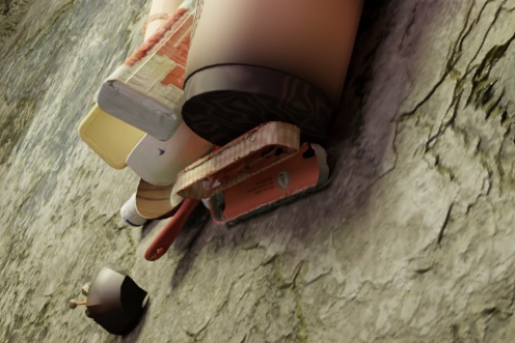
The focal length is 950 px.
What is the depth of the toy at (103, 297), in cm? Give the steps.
Edge pixels: (82, 288), (137, 324)
Physical span ~ 7.0 cm
Span in pixels = sqrt((137 - 82)**2 + (324 - 288)**2) = 66 px
Depth = focal length * physical span / span in pixels = 950 * 7.0 / 66 = 100.8 cm
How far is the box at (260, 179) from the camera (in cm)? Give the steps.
Edge pixels: (184, 198), (320, 145)
Physical span ~ 12.9 cm
Span in pixels = sqrt((320 - 184)**2 + (198 - 145)**2) = 146 px
Depth = focal length * physical span / span in pixels = 950 * 12.9 / 146 = 83.9 cm
